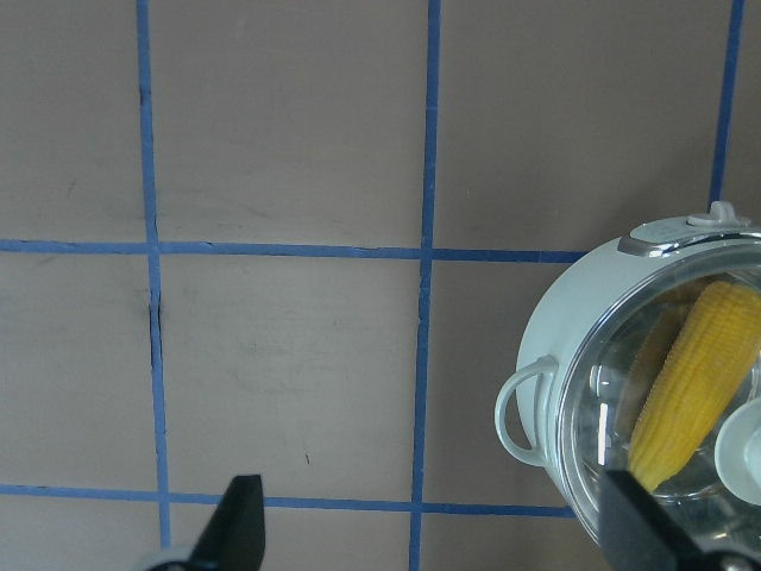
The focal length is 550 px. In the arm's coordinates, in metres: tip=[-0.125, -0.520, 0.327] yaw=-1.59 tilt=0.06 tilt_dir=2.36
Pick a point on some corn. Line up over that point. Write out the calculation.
Corn: pixel (715, 351)
Going straight down, the gripper lands at: (413, 297)
Offset right in the image ≈ 0.213 m
Offset up in the image ≈ -0.025 m
Image right, in the arm's axes = (cos(yaw), sin(yaw)) = (cos(-1.59), sin(-1.59)) = (-0.019, -1.000)
Image up, in the arm's axes = (-sin(yaw), cos(yaw)) = (1.000, -0.019)
Move = offset right × image right + offset up × image up = 0.213 × (-0.019, -1.000) + (-0.025) × (1.000, -0.019) = (-0.029, -0.213) m
Goal = tip + move = (-0.125, -0.520) + (-0.029, -0.213) = (-0.154, -0.733) m
Length of the move = √((-0.029)² + (-0.213)²) = 0.215 m
Already lined up (within 0.02 m)? 0.215 ≥ 0.02, so no
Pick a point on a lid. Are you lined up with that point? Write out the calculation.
Lid: pixel (664, 371)
Going straight down, the gripper lands at: (413, 297)
Offset right in the image ≈ 0.190 m
Offset up in the image ≈ -0.048 m
Image right, in the arm's axes = (cos(yaw), sin(yaw)) = (cos(-1.59), sin(-1.59)) = (-0.019, -1.000)
Image up, in the arm's axes = (-sin(yaw), cos(yaw)) = (1.000, -0.019)
Move = offset right × image right + offset up × image up = 0.190 × (-0.019, -1.000) + (-0.048) × (1.000, -0.019) = (-0.052, -0.189) m
Goal = tip + move = (-0.125, -0.520) + (-0.052, -0.189) = (-0.177, -0.709) m
Length of the move = √((-0.052)² + (-0.189)²) = 0.196 m
Lined up (within 0.02 m)? 0.196 ≥ 0.02, so no
